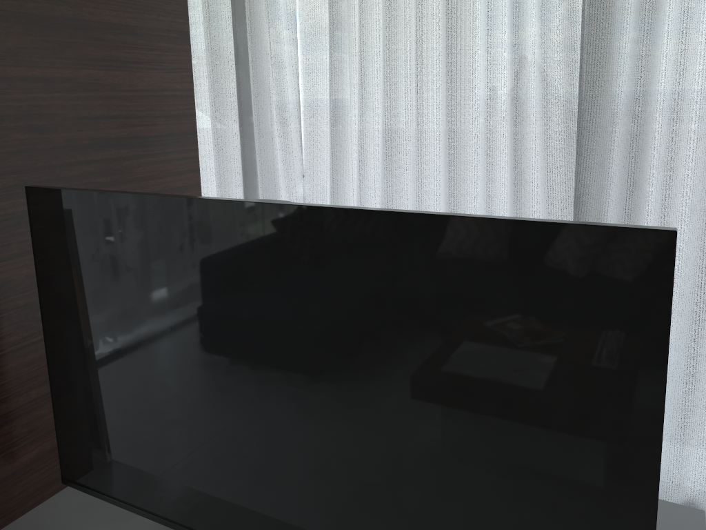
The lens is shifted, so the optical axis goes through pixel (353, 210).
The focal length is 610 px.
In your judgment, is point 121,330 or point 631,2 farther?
point 631,2

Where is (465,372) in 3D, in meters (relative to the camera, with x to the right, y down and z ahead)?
(0.16, 0.24, 0.89)

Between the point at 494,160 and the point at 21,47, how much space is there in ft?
4.94

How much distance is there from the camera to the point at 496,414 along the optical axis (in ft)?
2.88

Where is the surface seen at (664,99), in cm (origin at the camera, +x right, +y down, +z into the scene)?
(97, -35, 191)

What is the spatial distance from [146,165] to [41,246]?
46cm

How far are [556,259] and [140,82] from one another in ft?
4.25

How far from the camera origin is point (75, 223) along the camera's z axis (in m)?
1.24

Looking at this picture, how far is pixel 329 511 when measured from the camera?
1.06 metres

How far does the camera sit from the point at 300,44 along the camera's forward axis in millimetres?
2479

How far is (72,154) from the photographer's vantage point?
150cm

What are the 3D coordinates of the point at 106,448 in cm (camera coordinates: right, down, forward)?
(-54, 52, 132)

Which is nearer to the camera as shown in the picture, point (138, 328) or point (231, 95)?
point (138, 328)

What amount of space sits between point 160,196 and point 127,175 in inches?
23.8

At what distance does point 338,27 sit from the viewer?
7.67 feet

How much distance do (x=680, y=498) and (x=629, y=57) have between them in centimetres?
148

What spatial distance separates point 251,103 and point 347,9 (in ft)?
2.01

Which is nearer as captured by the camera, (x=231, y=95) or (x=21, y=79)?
(x=21, y=79)

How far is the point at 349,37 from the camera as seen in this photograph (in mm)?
2390

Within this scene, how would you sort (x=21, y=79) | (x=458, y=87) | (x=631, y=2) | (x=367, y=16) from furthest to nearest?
(x=367, y=16)
(x=458, y=87)
(x=631, y=2)
(x=21, y=79)

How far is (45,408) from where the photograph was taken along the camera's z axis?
4.86 ft

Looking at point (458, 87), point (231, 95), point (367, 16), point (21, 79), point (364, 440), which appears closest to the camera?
point (364, 440)

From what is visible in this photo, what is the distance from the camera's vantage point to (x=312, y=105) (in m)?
2.49
